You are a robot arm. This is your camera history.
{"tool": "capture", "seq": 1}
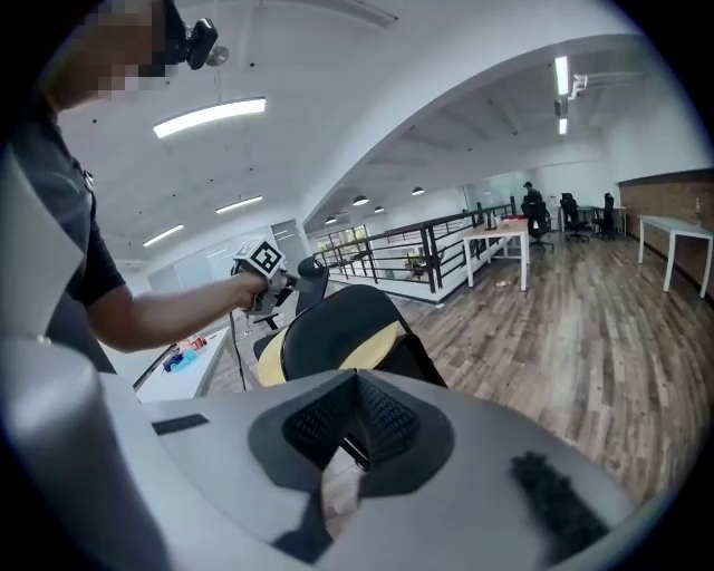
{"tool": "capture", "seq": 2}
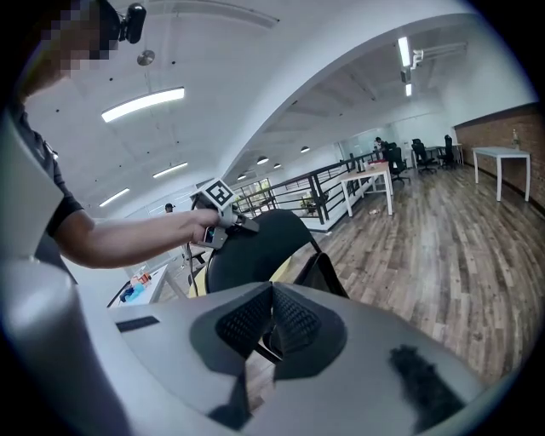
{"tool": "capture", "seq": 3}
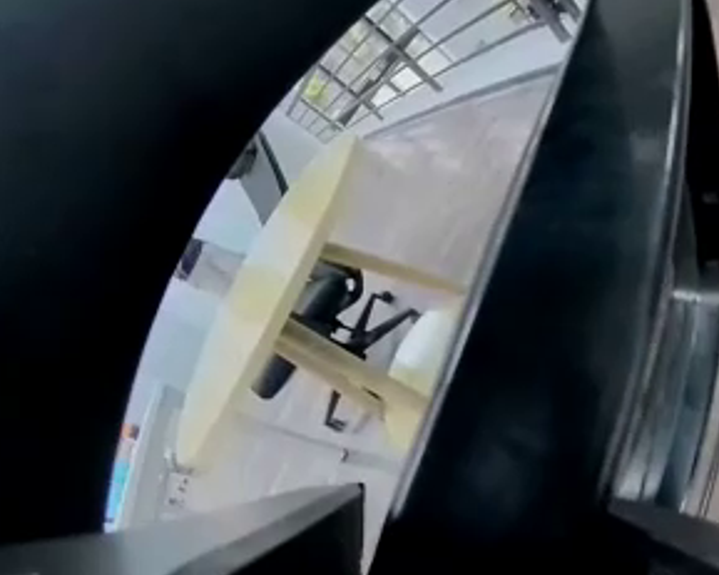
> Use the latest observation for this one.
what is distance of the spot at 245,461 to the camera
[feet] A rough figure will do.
9 ft
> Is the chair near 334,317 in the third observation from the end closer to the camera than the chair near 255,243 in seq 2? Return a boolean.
false
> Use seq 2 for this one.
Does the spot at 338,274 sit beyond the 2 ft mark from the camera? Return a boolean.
true
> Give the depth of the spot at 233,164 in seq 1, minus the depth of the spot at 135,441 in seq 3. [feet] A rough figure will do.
6 ft
